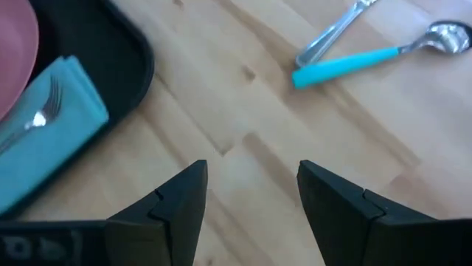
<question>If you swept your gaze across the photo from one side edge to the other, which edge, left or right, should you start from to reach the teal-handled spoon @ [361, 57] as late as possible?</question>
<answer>Left.</answer>
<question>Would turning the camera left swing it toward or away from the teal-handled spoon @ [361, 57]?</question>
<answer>Away from.</answer>
